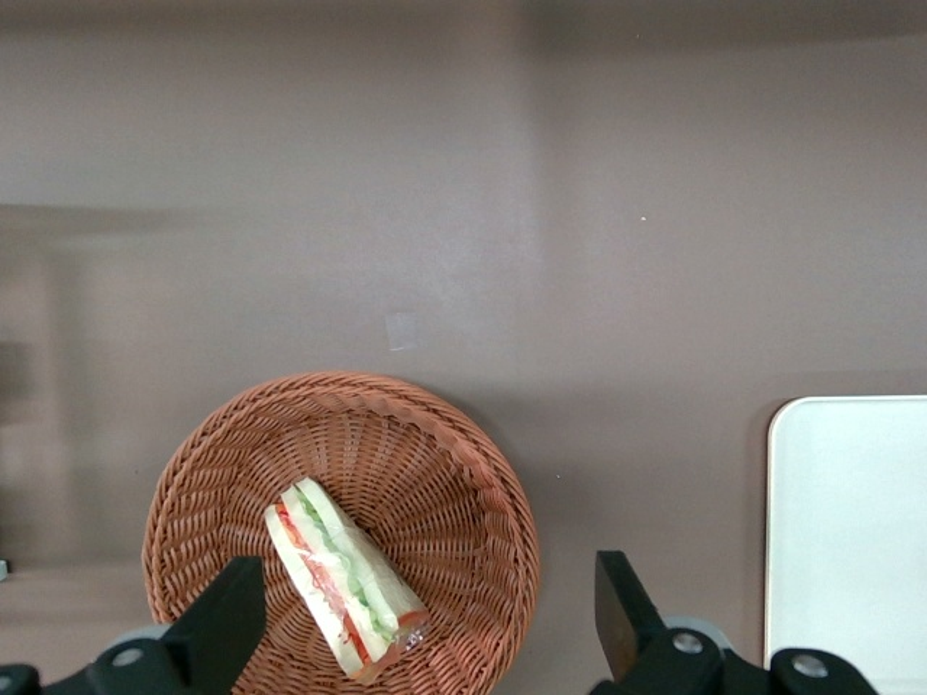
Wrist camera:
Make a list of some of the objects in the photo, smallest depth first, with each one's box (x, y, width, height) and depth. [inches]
wrapped sandwich: [265, 479, 164, 204]; 14.2 in
brown wicker basket: [142, 372, 397, 323]; 18.1 in
white tray: [765, 397, 162, 298]; 18.6 in

